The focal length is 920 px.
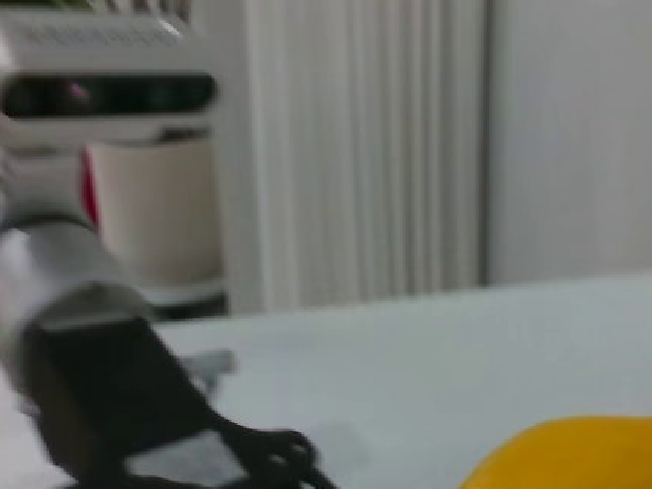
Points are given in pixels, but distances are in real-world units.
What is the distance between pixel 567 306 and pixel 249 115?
881 mm

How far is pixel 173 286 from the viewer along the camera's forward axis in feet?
6.47

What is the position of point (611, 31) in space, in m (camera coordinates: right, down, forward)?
(0.340, -0.254, 1.146)

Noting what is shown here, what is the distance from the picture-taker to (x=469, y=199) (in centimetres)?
166.3

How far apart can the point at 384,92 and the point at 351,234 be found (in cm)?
24.3

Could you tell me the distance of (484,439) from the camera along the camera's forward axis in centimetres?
51.2

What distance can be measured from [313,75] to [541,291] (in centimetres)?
84.5

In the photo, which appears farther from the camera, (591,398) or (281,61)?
(281,61)

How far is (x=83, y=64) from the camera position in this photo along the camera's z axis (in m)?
0.31

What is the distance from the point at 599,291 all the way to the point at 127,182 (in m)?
1.33

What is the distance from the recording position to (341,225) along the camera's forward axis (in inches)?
62.02

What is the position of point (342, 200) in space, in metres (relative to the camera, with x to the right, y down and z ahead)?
(0.028, -0.073, 1.567)

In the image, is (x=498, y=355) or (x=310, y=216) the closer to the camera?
(x=498, y=355)

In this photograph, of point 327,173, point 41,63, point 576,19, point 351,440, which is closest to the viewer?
point 41,63

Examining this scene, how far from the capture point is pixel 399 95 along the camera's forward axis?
154.0 centimetres

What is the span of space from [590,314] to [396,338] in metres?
0.14

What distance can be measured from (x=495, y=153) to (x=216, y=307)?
2.384 ft

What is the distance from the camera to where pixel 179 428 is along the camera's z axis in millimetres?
265

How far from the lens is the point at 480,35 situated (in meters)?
1.56

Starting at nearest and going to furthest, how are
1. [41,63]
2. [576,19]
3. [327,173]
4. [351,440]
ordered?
[41,63] → [351,440] → [576,19] → [327,173]

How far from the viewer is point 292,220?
1.53m

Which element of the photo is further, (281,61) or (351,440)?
(281,61)

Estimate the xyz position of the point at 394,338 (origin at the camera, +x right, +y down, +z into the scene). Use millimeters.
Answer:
(48, 66, 645)
